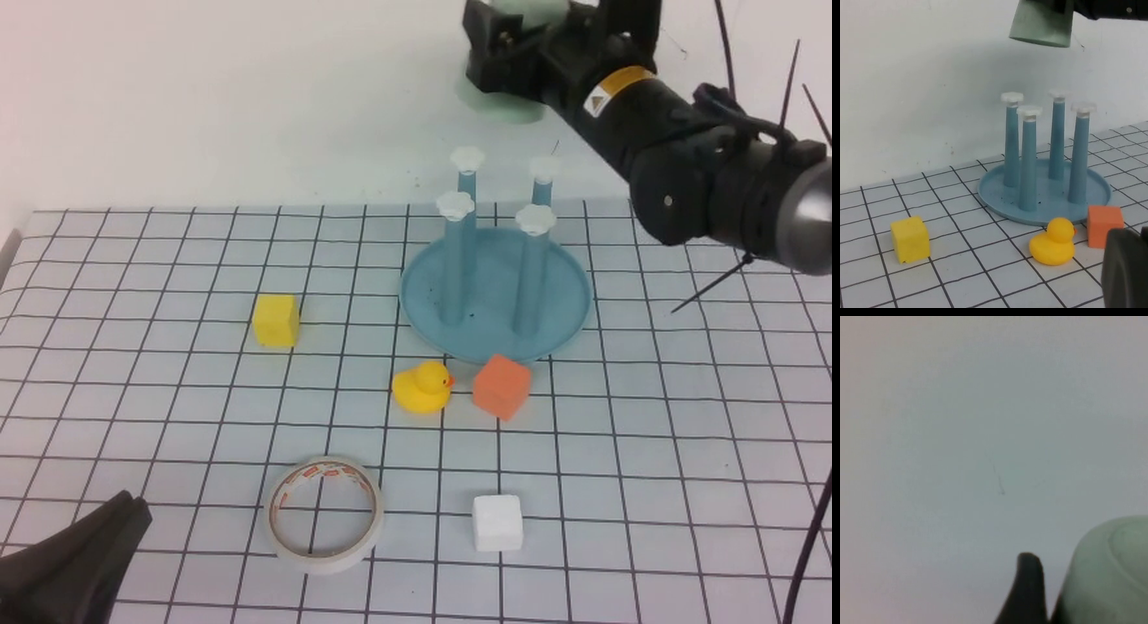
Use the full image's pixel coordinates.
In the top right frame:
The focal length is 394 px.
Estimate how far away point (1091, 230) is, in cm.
44.9
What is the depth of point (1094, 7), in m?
0.381
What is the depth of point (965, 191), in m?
0.580
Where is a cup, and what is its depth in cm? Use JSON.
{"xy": [1041, 25], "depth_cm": 39.2}
